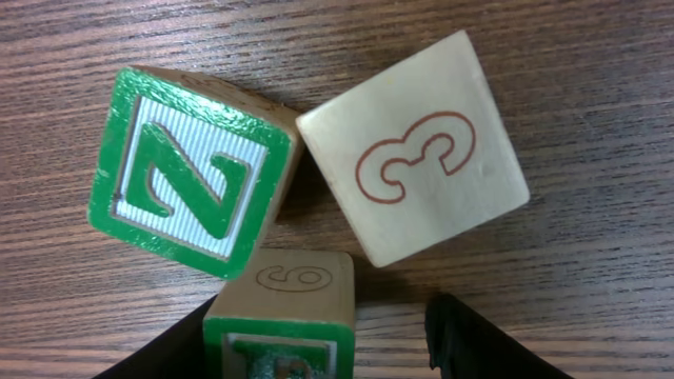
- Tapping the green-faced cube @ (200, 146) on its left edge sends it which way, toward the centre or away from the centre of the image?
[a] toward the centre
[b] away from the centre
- a
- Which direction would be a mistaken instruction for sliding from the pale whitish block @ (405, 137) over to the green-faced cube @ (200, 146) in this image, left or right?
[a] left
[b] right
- b
